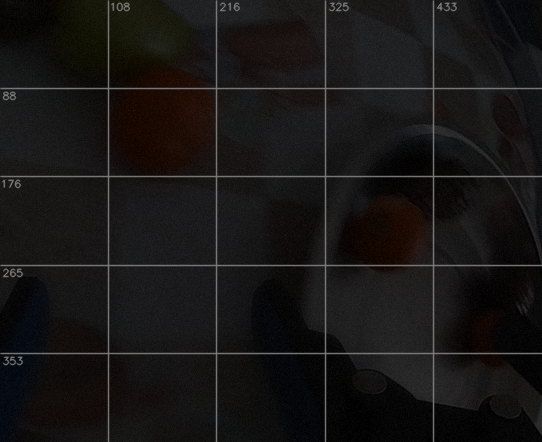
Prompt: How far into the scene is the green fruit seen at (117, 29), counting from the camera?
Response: approximately 15.4 cm

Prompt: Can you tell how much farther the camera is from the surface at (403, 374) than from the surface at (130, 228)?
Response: approximately 7.1 cm

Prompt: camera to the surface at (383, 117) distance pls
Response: approximately 27.5 cm

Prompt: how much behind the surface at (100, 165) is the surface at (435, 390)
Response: approximately 8.8 cm

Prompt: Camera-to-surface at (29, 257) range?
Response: approximately 15.3 cm

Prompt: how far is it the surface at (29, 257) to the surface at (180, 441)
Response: approximately 9.1 cm

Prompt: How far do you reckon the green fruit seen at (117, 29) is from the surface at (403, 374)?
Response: approximately 21.9 cm

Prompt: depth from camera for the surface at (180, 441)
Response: approximately 17.1 cm

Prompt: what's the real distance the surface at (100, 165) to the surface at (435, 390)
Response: approximately 22.3 cm

